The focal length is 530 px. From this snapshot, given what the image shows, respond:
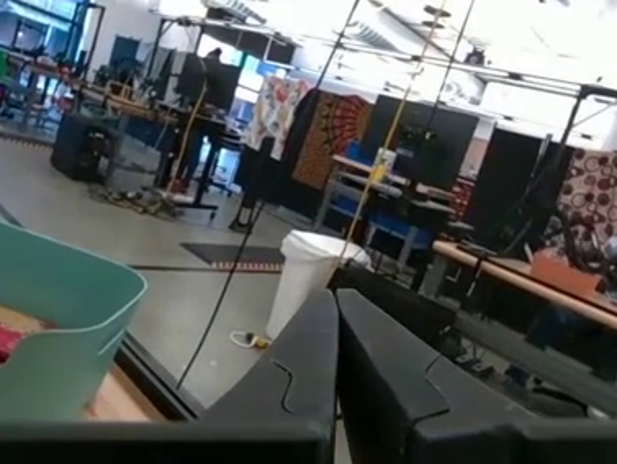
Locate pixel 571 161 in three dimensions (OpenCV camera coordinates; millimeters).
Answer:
(1617, -435, 3292)

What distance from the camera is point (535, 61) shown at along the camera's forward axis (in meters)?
4.43

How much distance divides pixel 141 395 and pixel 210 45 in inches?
192.67

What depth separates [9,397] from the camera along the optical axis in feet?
1.32

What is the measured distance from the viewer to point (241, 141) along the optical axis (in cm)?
495.9

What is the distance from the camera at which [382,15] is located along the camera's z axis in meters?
4.91

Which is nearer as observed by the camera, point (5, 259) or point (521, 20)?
point (5, 259)

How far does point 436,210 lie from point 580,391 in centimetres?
111.1

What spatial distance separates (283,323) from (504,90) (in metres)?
2.94

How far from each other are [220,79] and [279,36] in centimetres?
89.0

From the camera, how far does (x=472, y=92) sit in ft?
14.82

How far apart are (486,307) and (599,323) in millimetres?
609

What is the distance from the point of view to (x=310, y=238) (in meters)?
2.78

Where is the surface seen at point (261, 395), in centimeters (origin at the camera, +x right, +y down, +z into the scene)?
(-0.6, 2.0, 6.4)

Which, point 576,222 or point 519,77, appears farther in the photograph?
point 519,77

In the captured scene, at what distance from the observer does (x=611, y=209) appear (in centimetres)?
310.2

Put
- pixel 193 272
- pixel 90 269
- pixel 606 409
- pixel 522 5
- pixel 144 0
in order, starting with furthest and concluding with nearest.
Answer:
pixel 144 0
pixel 522 5
pixel 193 272
pixel 606 409
pixel 90 269

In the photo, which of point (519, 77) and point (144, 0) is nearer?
point (519, 77)

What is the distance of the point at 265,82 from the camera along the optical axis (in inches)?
193.06

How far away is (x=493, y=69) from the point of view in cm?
445.7

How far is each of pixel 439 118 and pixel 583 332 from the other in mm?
1334

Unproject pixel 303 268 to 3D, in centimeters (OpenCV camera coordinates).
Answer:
(-2.7, 17.7, 265.4)

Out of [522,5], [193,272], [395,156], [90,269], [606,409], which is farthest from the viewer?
[522,5]
